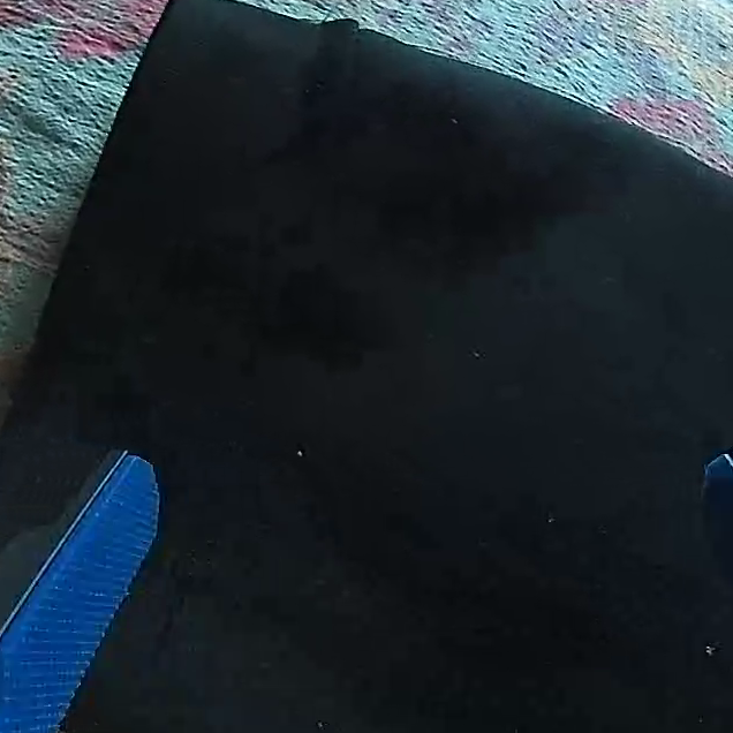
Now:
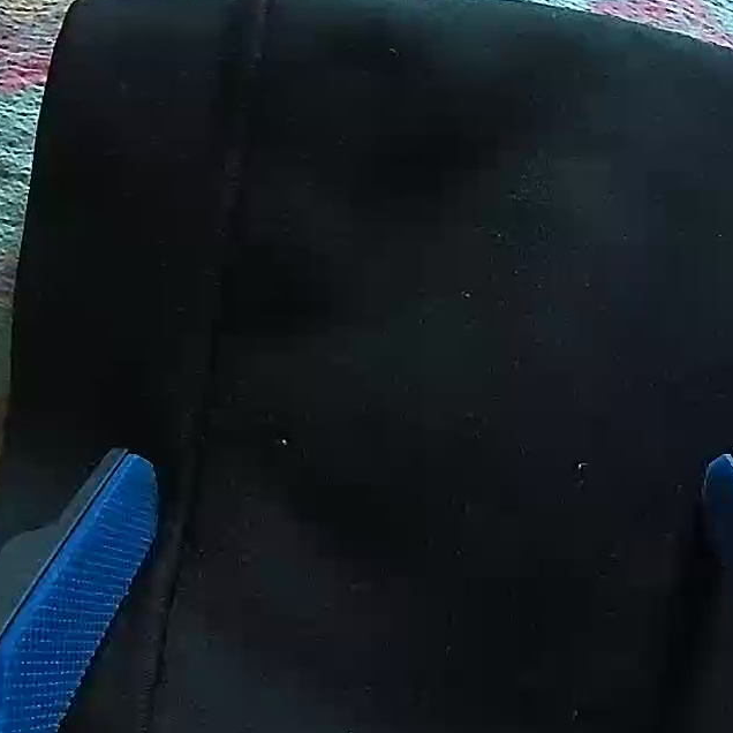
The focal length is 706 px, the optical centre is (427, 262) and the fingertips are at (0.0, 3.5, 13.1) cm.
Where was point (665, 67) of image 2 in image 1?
[669, 177]
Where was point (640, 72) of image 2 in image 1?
[647, 178]
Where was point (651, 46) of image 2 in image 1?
[660, 156]
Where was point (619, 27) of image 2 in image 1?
[636, 133]
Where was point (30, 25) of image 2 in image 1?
out of view
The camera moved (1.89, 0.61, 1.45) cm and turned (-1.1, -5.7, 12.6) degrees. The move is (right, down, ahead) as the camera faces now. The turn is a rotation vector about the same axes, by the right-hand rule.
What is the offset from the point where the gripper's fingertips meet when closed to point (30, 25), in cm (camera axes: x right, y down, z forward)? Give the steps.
Same point in image 1: out of view, so can't triangulate
Estimated depth: about 15.2 cm
Right of the camera: about -10.1 cm
Down from the camera: about -6.0 cm
Offset = (right, down, depth) - fingertips = (-10.1, -6.0, 15.2) - (0.0, 3.5, 13.1) = (-10.1, -9.5, 2.1) cm
If I closed now, would that point be between the fingertips? no
